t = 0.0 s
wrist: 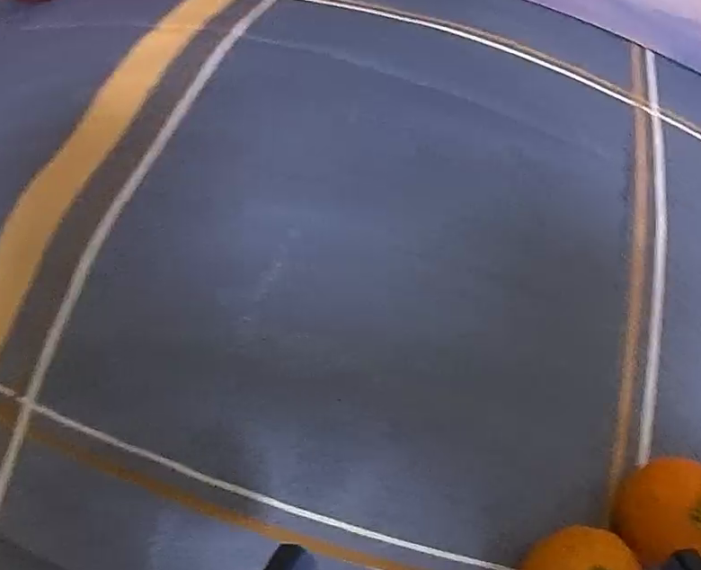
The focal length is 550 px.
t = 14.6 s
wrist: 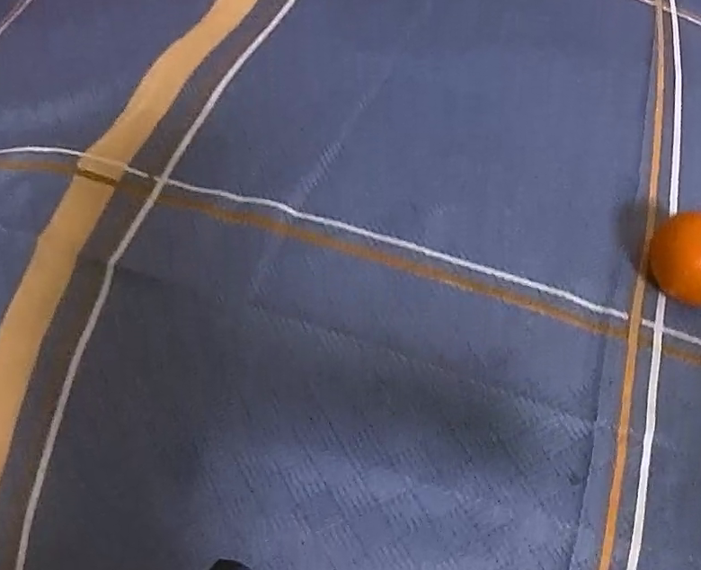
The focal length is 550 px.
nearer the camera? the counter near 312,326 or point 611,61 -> The counter near 312,326.
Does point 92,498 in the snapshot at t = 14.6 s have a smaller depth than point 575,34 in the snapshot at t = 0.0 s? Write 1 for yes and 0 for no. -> 1
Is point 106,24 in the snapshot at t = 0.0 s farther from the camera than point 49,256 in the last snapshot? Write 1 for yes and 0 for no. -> 1
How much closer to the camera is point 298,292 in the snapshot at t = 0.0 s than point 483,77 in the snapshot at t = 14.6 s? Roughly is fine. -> 5 cm.
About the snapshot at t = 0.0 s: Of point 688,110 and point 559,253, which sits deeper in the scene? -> Point 688,110.
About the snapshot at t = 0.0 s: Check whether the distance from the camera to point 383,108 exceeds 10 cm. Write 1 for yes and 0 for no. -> 1
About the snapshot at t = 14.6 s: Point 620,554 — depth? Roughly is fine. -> 14 cm.
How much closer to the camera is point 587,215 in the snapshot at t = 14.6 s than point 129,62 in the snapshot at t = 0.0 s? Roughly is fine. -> 4 cm.
